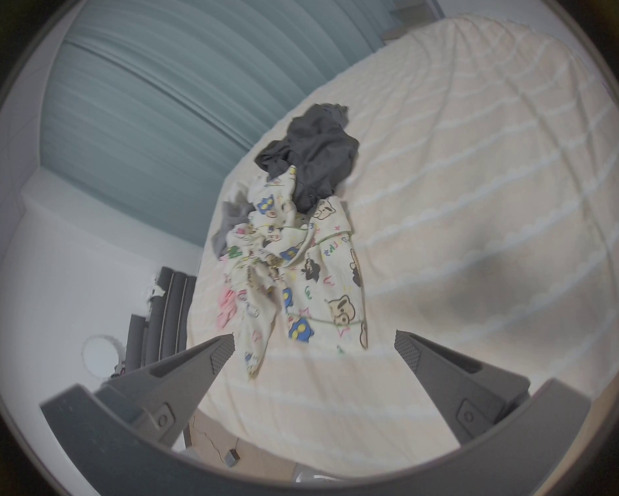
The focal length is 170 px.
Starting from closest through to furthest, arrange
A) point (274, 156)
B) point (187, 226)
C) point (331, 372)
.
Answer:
1. point (331, 372)
2. point (274, 156)
3. point (187, 226)

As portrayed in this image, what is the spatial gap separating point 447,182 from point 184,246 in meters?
2.653

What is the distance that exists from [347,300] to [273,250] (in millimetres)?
144

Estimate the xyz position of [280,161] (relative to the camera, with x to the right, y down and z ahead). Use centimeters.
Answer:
(-7.3, -21.9, 40.5)

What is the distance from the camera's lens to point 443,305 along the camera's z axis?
0.515 feet

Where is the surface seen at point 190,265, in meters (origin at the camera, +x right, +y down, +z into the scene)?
(-1.592, 0.226, 1.995)

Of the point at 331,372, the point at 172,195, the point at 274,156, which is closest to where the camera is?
the point at 331,372

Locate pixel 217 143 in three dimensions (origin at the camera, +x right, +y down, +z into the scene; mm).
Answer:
(-766, -874, 1193)

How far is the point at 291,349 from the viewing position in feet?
0.880

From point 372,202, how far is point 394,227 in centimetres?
6.7

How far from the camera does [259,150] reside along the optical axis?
89.9 cm

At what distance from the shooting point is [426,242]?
0.194 metres

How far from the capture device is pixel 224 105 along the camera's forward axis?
96.5 cm

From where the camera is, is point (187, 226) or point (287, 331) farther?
point (187, 226)

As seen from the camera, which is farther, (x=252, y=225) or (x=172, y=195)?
(x=172, y=195)

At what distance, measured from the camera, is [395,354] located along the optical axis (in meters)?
0.169

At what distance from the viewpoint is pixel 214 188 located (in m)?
1.558

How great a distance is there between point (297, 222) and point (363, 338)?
212 mm

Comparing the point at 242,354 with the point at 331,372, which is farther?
the point at 242,354

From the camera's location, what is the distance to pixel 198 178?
4.678 feet

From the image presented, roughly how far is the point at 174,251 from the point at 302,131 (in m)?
2.314

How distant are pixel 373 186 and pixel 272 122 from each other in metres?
1.303

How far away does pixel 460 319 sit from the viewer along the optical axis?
13.9cm
